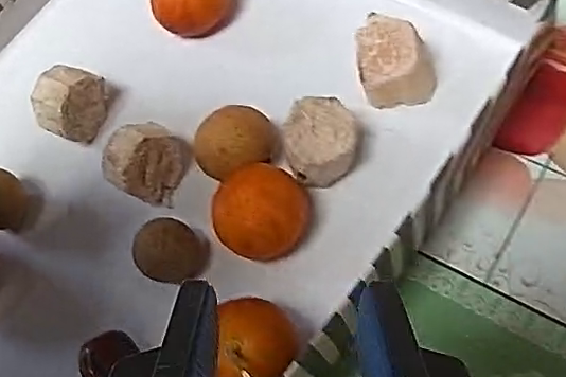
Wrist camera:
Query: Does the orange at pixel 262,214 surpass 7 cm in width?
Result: No
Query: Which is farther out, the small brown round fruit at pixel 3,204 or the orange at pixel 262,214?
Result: That's the small brown round fruit.
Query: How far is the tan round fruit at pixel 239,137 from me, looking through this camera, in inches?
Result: Looks like 8.7 in.
